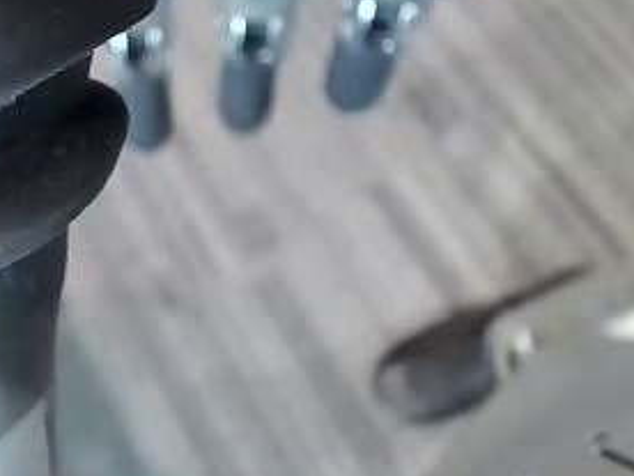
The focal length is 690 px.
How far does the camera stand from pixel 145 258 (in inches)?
24.70

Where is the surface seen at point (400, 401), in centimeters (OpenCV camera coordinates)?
(6.1, 12.4, 58.1)

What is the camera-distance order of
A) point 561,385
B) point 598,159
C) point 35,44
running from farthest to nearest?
point 598,159 > point 561,385 > point 35,44

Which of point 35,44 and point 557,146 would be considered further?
point 557,146

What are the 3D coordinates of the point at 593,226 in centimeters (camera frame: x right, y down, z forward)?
(19.8, -1.1, 56.7)

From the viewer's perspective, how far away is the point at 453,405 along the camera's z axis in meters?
0.575

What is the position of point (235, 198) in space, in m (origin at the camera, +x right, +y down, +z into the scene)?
(-0.071, -0.034, 0.616)

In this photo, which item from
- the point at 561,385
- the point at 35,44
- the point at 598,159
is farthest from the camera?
the point at 598,159

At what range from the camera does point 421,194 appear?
59.0 centimetres

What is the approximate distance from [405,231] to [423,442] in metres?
0.160

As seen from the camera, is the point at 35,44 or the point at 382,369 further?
the point at 382,369

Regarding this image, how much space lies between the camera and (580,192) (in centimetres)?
57.1

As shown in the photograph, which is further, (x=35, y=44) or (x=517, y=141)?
(x=517, y=141)

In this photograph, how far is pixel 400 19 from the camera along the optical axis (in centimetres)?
17.1

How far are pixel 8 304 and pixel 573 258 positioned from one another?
541 mm

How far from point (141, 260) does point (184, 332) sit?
0.076 meters

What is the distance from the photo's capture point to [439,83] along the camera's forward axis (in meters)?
0.593

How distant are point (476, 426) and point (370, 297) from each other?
40.6cm

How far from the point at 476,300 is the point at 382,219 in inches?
3.61

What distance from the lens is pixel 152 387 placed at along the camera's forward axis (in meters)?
0.618

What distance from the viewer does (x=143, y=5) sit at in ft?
0.227

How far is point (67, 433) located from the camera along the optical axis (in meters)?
0.630

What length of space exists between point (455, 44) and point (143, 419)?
0.415 metres
